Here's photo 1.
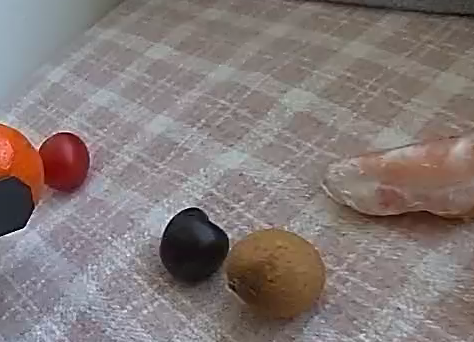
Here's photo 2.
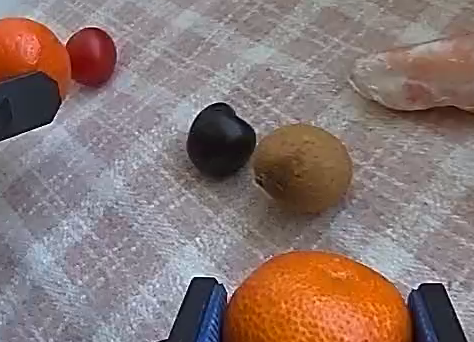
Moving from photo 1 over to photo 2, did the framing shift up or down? down
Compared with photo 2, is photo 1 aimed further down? no
